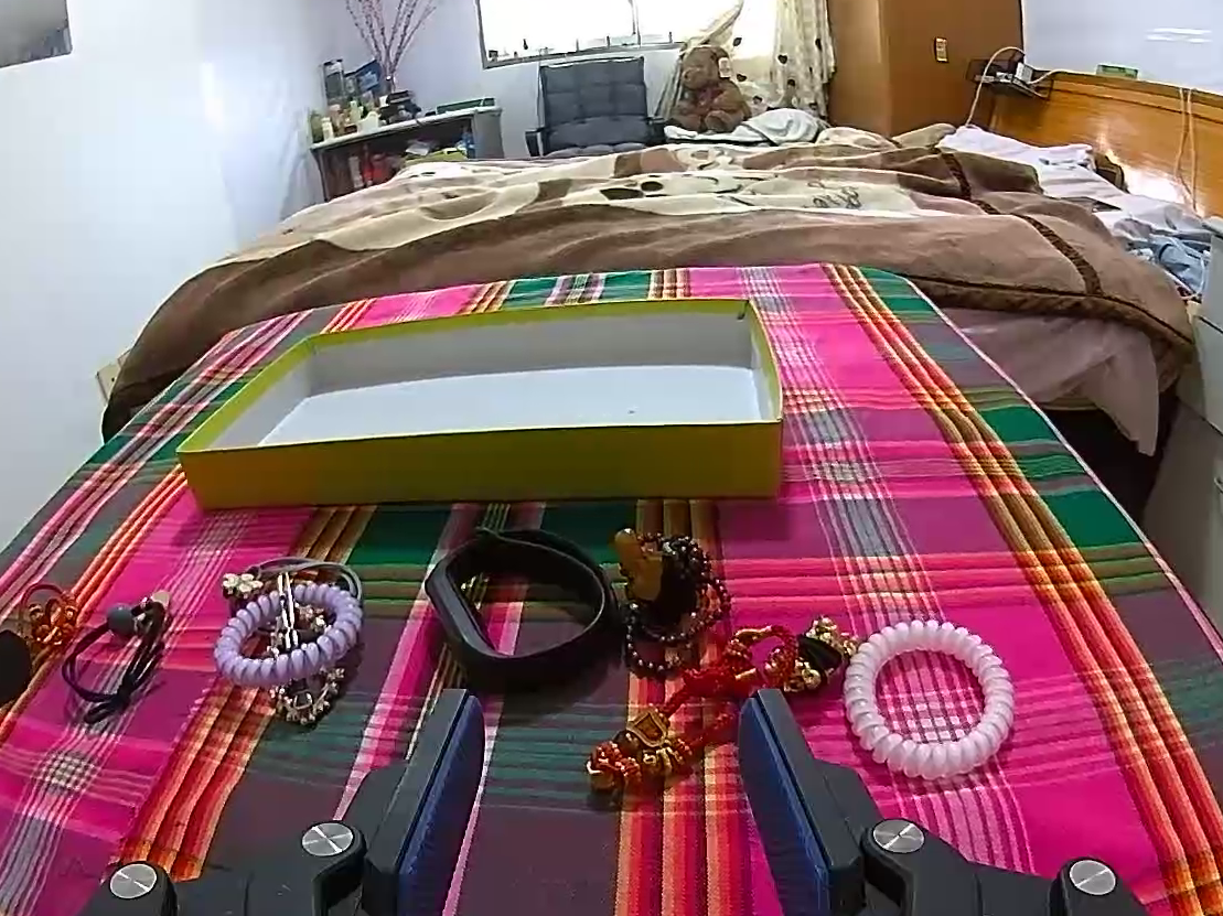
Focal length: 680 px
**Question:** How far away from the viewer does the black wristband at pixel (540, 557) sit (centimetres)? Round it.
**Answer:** 23 centimeters

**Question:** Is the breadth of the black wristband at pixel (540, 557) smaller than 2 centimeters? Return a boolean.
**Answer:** false

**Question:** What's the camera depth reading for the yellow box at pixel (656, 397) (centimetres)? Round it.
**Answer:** 33 centimeters

